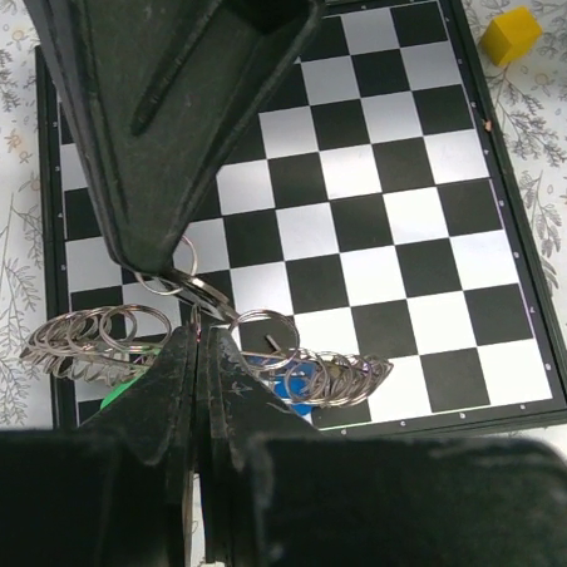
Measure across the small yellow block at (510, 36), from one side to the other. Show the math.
Physical size ≈ 3.2 cm
Edge pixels: (497, 16), (522, 54)
Size in the image = √((522 - 497)² + (54 - 16)²) = 45 px
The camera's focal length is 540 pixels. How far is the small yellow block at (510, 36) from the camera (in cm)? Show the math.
Distance = focal length × physical size / size in the image = 540 × 3.2 / 45 = 38.4 cm
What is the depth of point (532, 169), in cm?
37.4
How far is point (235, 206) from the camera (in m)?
0.36
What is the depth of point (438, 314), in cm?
33.3
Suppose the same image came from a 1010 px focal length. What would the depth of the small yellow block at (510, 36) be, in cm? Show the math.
Distance = focal length × physical size / size in the image = 1010 × 3.2 / 45 = 71.8 cm
